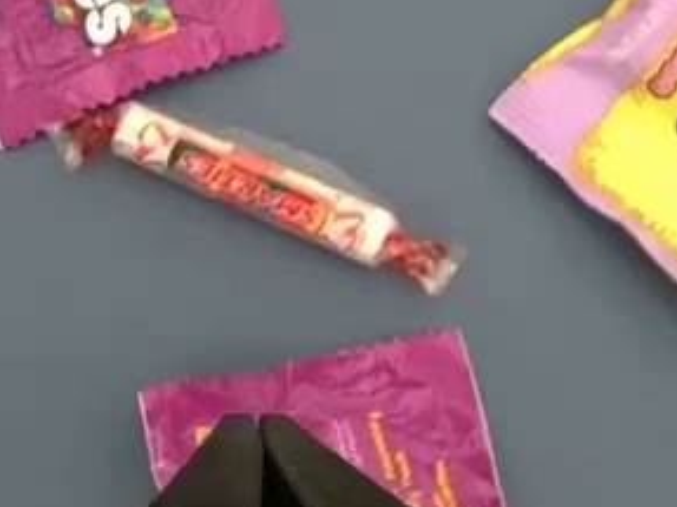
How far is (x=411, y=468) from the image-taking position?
0.17 metres

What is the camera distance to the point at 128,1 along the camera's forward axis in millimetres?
175

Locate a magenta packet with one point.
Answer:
[340, 437]

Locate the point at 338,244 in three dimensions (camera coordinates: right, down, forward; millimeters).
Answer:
(-1, -2, 167)

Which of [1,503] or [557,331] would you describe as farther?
[557,331]

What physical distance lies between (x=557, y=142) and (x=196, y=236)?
0.08 meters

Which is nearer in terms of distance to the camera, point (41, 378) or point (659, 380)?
point (41, 378)

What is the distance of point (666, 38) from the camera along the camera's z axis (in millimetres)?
189

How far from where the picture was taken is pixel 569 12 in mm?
198

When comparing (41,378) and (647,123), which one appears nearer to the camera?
(41,378)

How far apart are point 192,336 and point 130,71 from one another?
0.06 m

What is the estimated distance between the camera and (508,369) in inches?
6.97

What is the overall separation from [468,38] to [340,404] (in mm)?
91

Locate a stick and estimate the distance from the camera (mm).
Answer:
[246,163], 165 mm

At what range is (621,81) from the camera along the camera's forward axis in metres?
0.19

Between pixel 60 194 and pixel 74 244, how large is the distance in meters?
0.01

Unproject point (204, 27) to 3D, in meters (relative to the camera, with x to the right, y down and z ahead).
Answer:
(-0.031, -0.052, 0.178)

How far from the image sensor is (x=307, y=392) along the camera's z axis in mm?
164

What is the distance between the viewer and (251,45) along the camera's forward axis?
0.18m
